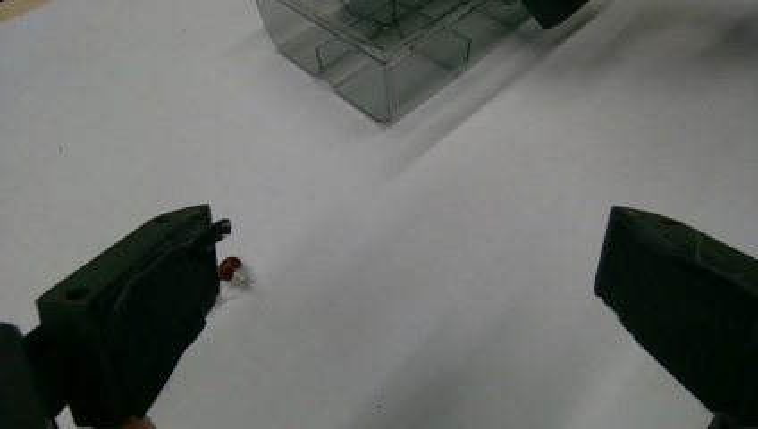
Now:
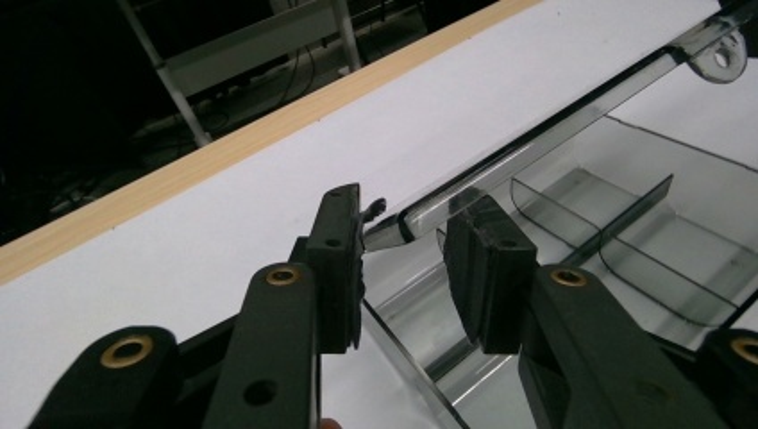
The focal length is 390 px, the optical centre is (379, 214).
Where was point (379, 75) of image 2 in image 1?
out of view
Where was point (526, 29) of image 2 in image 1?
out of view
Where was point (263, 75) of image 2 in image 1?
out of view
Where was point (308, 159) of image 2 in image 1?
out of view
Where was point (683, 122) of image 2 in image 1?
out of view
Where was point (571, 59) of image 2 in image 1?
out of view
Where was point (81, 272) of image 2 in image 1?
out of view
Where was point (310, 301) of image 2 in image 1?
on the gripper
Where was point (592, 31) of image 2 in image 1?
out of view
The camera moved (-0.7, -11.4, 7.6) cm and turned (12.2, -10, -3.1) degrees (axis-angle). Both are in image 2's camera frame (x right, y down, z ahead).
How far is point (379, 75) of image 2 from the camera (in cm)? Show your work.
In image 1: out of view, so can't triangulate
Depth ≈ 47.0 cm
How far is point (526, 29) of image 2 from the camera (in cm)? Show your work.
In image 1: out of view, so can't triangulate
Depth ≈ 43.3 cm
